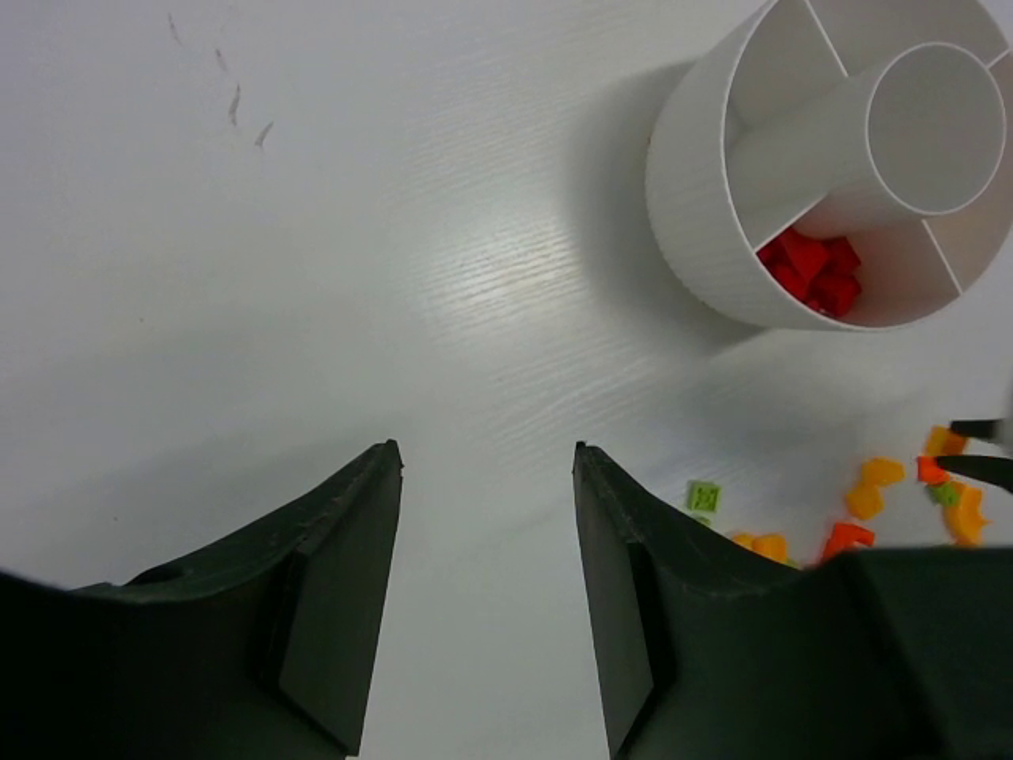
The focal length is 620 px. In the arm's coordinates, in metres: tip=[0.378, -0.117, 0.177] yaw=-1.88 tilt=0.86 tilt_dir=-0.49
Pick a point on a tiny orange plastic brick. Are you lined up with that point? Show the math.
Tiny orange plastic brick: pixel (880, 471)
Spot straight below the gripper: (431, 409)
Gap right in the image ≈ 0.265 m
Gap up in the image ≈ -0.044 m
Image right, in the arm's axes = (cos(yaw), sin(yaw)) = (cos(-1.88), sin(-1.88)) = (-0.304, -0.953)
Image up, in the arm's axes = (-sin(yaw), cos(yaw)) = (0.953, -0.304)
Move = gap right × image right + gap up × image up = 0.265 × (-0.304, -0.953) + (-0.044) × (0.953, -0.304) = (-0.122, -0.239) m
Target = tip + move = (0.378, -0.117) + (-0.122, -0.239) = (0.256, -0.356) m
Length of the move = √((-0.122)² + (-0.239)²) = 0.268 m
Lined up (within 0.02 m)? 0.268 ≥ 0.02, so no
